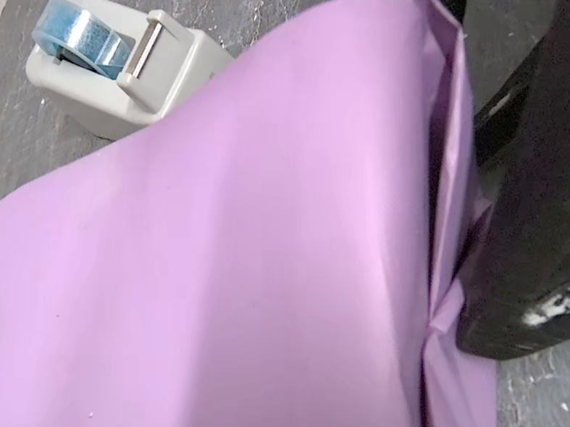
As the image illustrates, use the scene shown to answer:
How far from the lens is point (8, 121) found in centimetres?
39.2

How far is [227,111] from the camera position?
11.1 cm

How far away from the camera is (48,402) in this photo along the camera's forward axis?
0.356ft

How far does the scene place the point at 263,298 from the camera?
3.32 inches

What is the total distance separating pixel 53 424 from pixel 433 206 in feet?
0.31

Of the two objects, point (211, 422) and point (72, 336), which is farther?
point (72, 336)

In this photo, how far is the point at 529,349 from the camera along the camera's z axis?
0.11 m

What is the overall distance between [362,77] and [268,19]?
0.566 feet

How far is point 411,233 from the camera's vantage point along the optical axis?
80 millimetres

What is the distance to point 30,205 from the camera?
15.6 cm

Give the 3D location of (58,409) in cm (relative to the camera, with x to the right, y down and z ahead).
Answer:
(-5.2, 4.2, 10.5)

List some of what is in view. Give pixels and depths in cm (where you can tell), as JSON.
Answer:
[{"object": "grey-white tape dispenser", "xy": [122, 69]}, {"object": "paper", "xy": [167, 334], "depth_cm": 9.5}]

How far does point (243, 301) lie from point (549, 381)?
8.9cm

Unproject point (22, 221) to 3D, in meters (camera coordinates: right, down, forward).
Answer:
(-0.086, 0.003, 0.154)

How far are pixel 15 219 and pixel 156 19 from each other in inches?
4.26

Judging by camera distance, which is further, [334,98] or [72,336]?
[72,336]

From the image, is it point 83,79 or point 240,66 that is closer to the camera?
point 240,66

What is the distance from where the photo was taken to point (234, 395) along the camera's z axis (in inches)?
3.12
